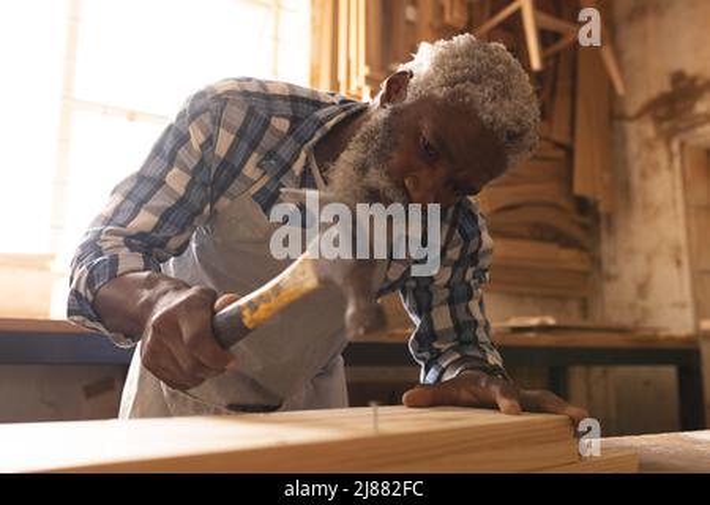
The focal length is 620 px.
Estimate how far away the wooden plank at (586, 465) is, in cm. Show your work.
Edges: (534, 472), (638, 470)
Physical span ≈ 17.5 cm
Apparent span = √((638 - 534)² + (472 - 470)²) = 104 px
Depth = focal length × physical span / apparent span = 620 × 17.5 / 104 = 104.3 cm
